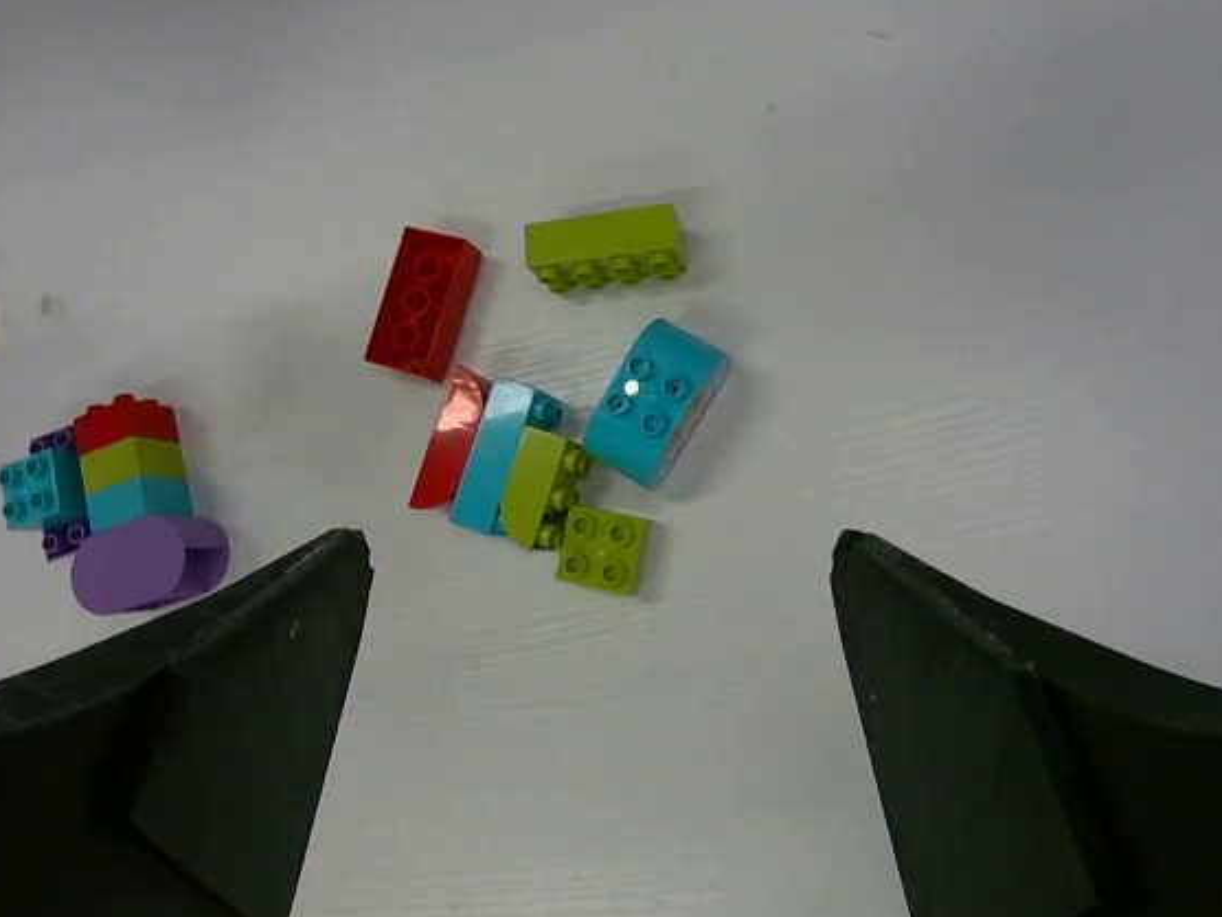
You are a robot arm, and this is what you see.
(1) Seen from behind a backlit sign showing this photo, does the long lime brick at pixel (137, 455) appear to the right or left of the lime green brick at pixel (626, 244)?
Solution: right
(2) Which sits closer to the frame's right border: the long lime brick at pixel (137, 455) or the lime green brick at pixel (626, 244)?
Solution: the lime green brick
